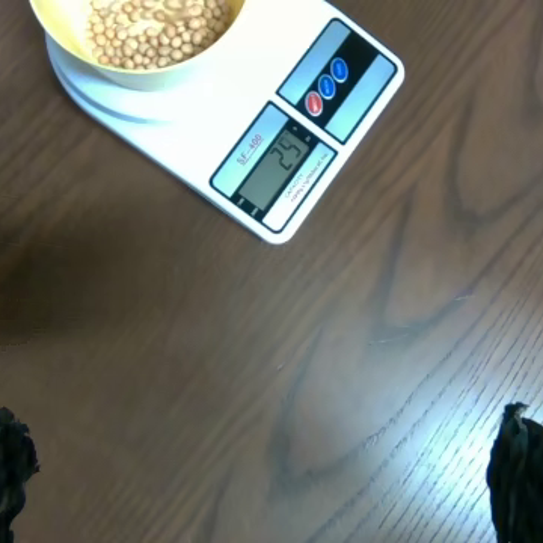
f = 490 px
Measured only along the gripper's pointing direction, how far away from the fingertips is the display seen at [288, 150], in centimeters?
24.4 cm
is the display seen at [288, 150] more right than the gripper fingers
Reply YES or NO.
YES
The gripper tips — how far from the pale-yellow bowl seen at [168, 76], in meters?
0.219 m
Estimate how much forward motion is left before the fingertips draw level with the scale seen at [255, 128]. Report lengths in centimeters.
24.7 cm
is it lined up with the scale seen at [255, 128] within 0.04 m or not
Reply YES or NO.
YES
